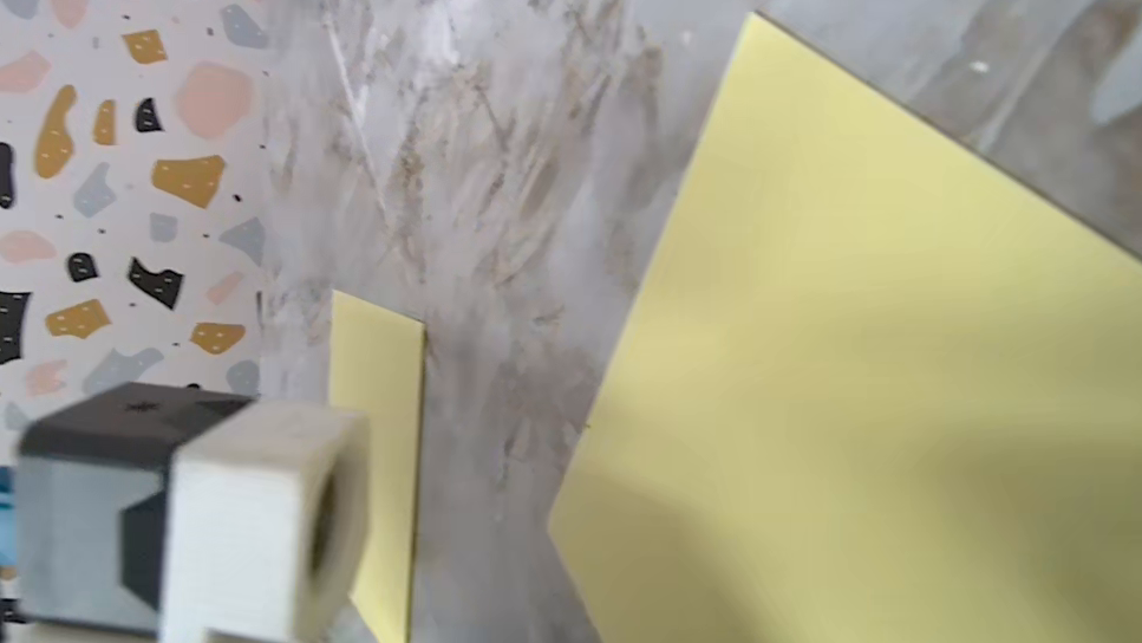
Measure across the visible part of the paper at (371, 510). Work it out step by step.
Physical size ≈ 14.3 cm
Edges: (369, 629), (377, 308)
Apparent size = √((377 − 369)² + (629 − 308)²) = 321 px
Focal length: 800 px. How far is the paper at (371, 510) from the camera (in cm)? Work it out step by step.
Distance from the camera = focal length × physical size / apparent size = 800 × 14.3 / 321 = 35.6 cm
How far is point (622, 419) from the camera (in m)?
0.205
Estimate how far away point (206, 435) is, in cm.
11.9
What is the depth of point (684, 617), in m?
0.184
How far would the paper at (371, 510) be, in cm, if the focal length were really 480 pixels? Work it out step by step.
Distance from the camera = focal length × physical size / apparent size = 480 × 14.3 / 321 = 21.4 cm
